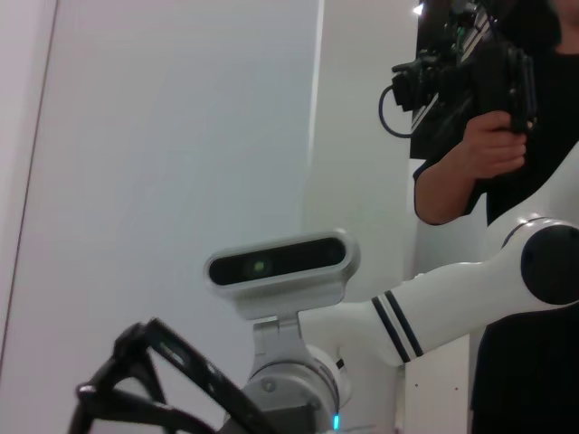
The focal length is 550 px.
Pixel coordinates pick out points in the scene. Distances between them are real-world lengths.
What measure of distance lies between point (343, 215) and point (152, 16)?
0.939 metres

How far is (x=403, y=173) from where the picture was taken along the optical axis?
1649 millimetres

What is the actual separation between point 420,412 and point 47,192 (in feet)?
4.631

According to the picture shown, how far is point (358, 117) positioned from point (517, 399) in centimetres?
95.3

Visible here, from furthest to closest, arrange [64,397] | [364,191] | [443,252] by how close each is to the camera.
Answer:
1. [443,252]
2. [364,191]
3. [64,397]

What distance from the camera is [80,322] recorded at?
737mm

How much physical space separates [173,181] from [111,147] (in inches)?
3.77

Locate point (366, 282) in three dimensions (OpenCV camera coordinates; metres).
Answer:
(0.244, 0.185, 1.609)

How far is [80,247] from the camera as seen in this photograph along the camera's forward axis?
29.35 inches

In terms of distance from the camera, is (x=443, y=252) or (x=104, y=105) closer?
(x=104, y=105)

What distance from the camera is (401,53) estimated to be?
1.688 metres

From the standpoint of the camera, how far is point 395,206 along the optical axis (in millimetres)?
1640

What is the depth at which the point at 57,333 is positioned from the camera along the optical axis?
736 mm

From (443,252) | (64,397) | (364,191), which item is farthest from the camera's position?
(443,252)

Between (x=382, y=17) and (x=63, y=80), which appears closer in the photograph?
(x=63, y=80)

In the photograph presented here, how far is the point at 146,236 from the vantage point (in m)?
0.747

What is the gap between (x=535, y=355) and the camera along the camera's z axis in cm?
89.4

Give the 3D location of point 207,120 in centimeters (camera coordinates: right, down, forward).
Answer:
(-10.4, -13.6, 76.0)

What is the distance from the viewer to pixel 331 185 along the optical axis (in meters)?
1.598

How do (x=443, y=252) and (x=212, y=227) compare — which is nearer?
(x=212, y=227)

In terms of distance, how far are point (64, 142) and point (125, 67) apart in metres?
0.132

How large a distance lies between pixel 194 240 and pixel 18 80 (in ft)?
0.985

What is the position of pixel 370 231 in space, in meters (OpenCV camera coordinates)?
(0.256, 0.037, 1.619)
